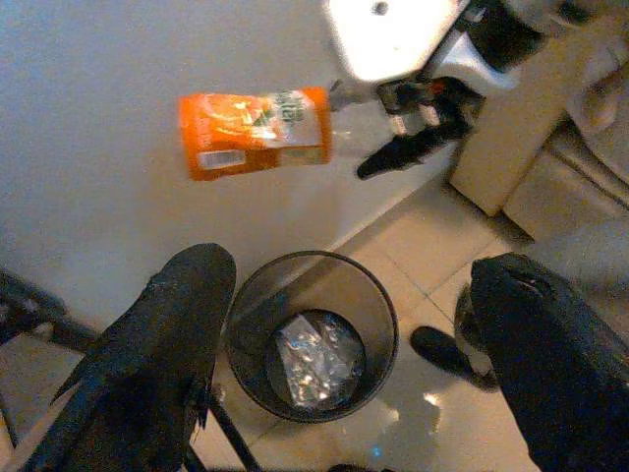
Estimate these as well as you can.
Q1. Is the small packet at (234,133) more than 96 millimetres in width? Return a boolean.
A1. False

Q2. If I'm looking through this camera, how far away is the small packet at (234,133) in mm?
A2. Around 251 millimetres.

